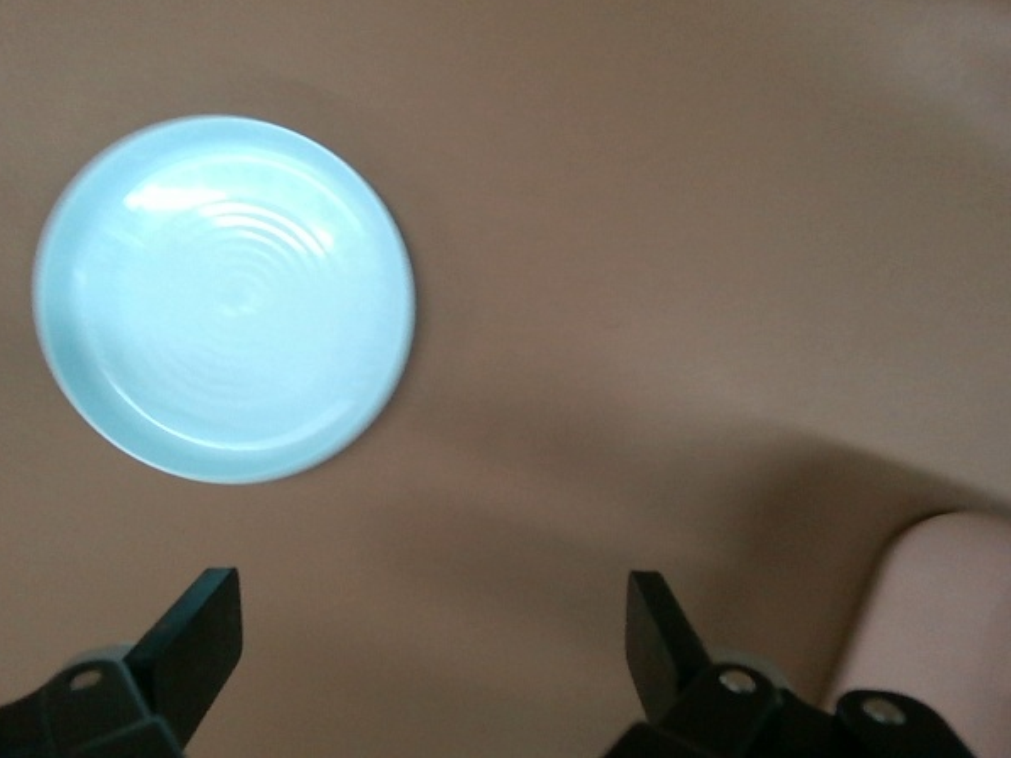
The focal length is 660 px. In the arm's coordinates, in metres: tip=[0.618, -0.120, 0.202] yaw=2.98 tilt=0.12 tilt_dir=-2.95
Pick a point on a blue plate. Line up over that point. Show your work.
Blue plate: at (224, 298)
Spot straight below the gripper: (415, 454)
Error right in the image ~ -0.098 m
Error up in the image ~ 0.088 m
Image right, in the arm's axes = (cos(yaw), sin(yaw)) = (cos(2.98), sin(2.98)) = (-0.987, 0.161)
Image up, in the arm's axes = (-sin(yaw), cos(yaw)) = (-0.161, -0.987)
Move = error right * image right + error up * image up = -0.098 * (-0.987, 0.161) + 0.088 * (-0.161, -0.987) = (0.083, -0.103) m
Target = tip + move = (0.618, -0.120) + (0.083, -0.103) = (0.701, -0.223) m
Length of the move = sqrt(0.083**2 + (-0.103)**2) = 0.132 m
Lined up to begin with (within 0.02 m)? 0.132 >= 0.02, so no
